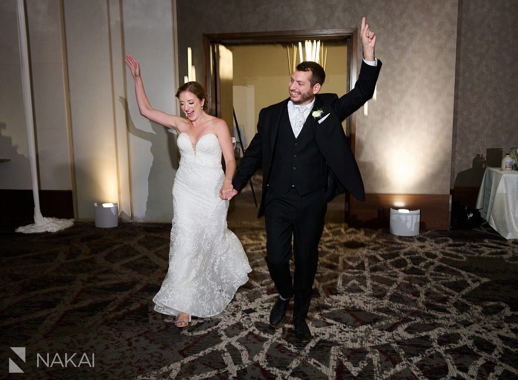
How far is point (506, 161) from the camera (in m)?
5.262
